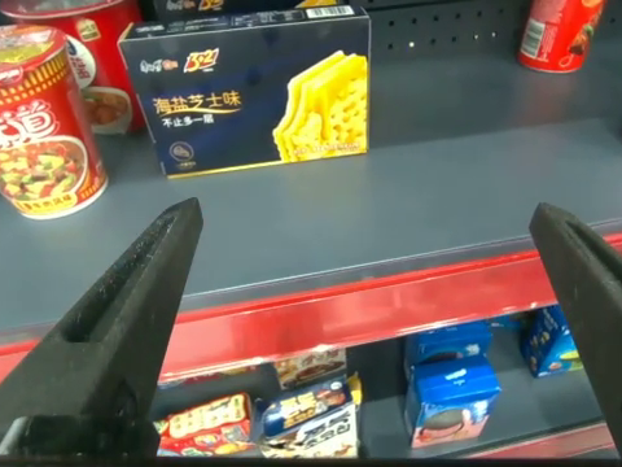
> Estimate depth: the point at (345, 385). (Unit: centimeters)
47.0 centimeters.
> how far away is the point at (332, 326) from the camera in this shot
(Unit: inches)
9.9 inches.
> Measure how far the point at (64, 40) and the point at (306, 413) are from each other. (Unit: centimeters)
39.0 centimeters.
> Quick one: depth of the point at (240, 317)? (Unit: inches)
9.6 inches.
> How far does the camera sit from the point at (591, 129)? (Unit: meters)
0.355 meters.
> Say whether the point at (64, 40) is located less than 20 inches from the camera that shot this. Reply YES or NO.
YES.
